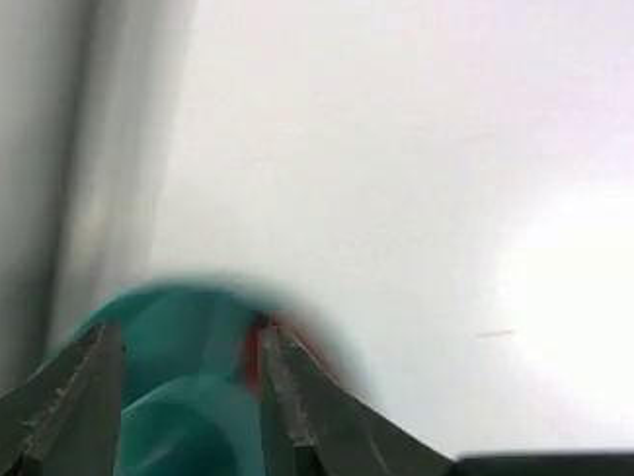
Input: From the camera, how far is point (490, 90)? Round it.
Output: approx. 41 cm
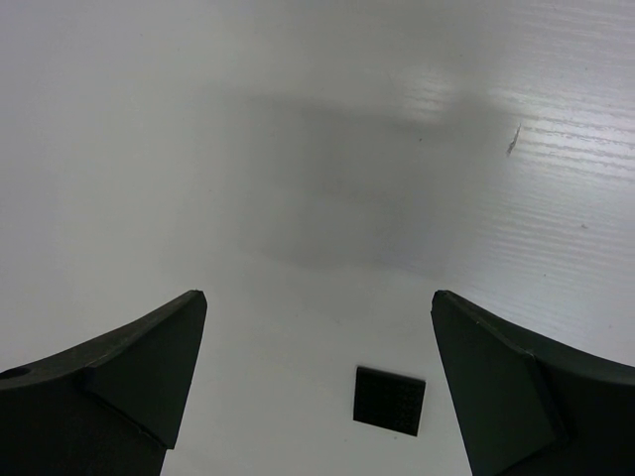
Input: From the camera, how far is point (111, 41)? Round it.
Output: approx. 25 cm
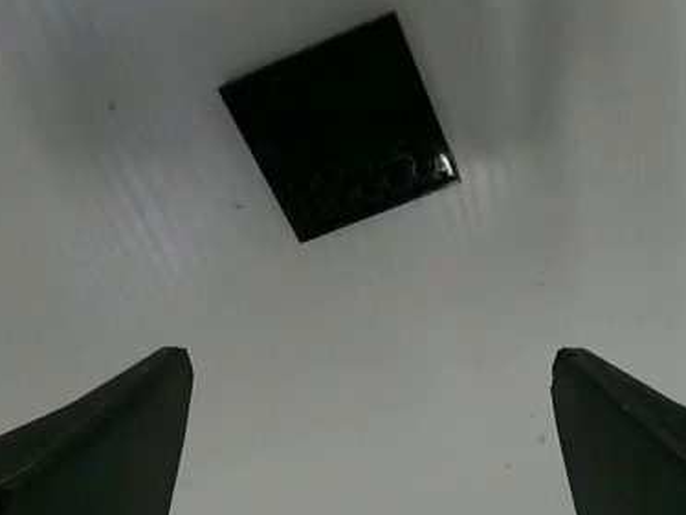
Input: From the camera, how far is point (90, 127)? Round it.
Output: approx. 19 cm
